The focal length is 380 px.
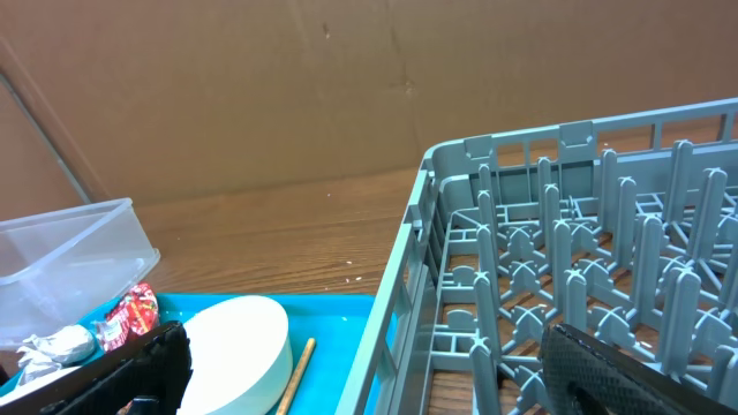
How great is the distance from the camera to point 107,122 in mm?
790

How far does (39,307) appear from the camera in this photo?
42.3 cm

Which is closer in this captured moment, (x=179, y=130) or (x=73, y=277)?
(x=73, y=277)

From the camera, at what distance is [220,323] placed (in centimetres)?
33.3

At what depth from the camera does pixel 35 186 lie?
893 millimetres

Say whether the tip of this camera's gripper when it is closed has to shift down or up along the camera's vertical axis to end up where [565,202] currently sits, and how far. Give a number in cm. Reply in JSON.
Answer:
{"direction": "up", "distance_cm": 3.8}

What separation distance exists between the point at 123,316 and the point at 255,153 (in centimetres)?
37.3

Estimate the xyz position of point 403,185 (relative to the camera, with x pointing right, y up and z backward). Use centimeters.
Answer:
(5.9, 3.2, -58.9)

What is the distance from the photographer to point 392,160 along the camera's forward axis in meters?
0.645

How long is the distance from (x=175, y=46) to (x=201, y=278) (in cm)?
42.0

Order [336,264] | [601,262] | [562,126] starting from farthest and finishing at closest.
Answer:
[336,264]
[562,126]
[601,262]

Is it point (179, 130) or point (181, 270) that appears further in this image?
point (179, 130)

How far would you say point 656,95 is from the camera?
19.59 inches

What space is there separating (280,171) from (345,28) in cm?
29.0

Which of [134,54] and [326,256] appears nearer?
[326,256]

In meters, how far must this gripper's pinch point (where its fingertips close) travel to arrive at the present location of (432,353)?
0.206

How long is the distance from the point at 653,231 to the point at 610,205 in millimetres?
113

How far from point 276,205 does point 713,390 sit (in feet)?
1.899

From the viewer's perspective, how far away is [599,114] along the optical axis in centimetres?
52.6

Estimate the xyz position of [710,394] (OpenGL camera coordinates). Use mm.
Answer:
(167, -92, -180)

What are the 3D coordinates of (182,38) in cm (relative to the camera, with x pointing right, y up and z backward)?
(-31.5, 28.8, -63.8)

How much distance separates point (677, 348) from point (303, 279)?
1.109 feet

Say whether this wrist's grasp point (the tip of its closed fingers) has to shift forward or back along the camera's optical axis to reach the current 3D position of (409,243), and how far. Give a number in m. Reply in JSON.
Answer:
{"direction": "forward", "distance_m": 0.181}

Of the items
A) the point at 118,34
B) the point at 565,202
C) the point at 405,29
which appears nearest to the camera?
the point at 565,202

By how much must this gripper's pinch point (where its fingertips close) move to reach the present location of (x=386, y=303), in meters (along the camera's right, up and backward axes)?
(0.013, -0.022, -0.123)

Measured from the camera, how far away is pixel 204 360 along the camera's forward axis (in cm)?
29.9

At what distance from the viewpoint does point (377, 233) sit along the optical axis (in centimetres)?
48.5
